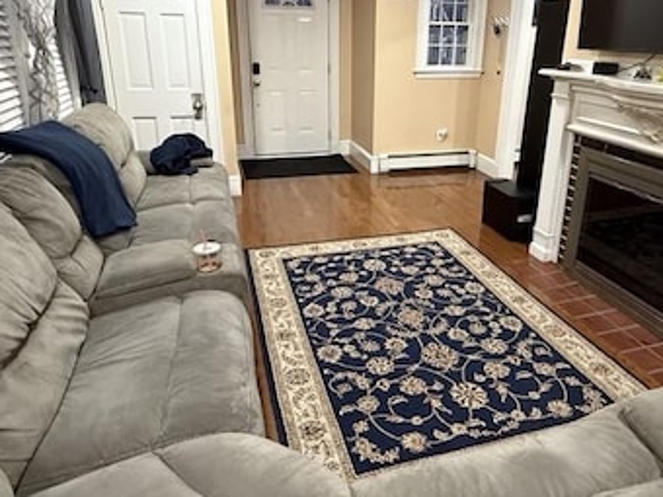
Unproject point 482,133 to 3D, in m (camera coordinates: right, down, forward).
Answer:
(1.61, -1.22, 5.13)

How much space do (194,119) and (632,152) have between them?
327 centimetres

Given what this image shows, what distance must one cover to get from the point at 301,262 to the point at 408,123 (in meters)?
2.51

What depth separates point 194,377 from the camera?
144 cm

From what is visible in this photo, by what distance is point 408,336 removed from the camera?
240 centimetres

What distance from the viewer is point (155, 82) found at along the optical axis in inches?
161

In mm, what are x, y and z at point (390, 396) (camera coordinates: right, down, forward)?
(248, 579, 2050)

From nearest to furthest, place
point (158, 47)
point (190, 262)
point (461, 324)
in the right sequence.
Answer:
point (190, 262) < point (461, 324) < point (158, 47)

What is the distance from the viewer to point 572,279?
2906mm

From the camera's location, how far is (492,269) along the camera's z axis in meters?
3.00

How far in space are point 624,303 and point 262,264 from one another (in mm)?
2061

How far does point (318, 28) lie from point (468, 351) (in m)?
4.17

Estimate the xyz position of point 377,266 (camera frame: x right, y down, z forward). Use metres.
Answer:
(0.29, 0.09, 3.07)

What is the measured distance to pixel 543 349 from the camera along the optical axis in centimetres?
228

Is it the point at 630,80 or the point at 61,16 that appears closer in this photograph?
the point at 630,80

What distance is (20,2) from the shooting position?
95.1 inches

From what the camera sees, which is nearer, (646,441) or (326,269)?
(646,441)

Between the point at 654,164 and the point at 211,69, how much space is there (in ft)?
10.7

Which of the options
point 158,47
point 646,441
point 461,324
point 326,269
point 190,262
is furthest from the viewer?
point 158,47

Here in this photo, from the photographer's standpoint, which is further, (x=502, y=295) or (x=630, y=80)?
(x=502, y=295)

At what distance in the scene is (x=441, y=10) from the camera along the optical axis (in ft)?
15.6

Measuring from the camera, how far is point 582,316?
2550 mm

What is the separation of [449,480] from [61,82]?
10.7 ft
